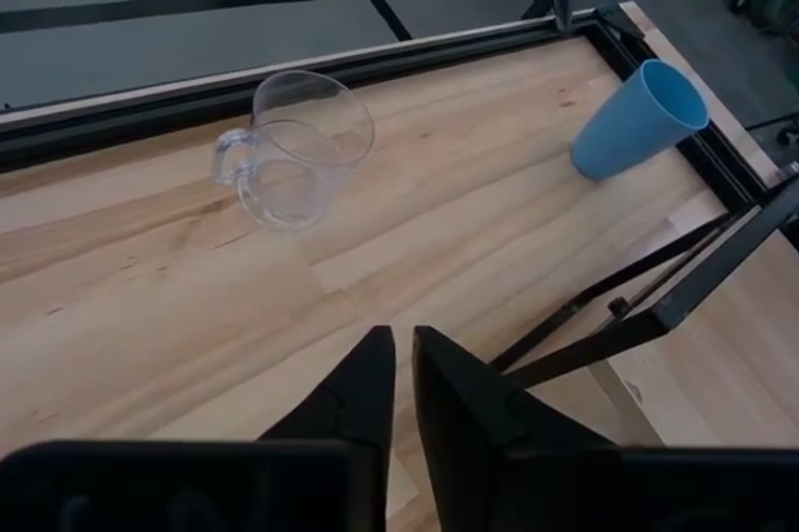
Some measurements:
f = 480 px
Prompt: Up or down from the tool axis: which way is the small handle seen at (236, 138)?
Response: up

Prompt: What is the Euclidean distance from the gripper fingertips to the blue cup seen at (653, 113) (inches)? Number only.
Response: 16.5

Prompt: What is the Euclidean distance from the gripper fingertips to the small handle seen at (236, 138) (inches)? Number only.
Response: 7.7

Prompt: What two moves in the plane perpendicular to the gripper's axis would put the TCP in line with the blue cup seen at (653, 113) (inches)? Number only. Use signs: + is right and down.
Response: [9.5, -1.7]

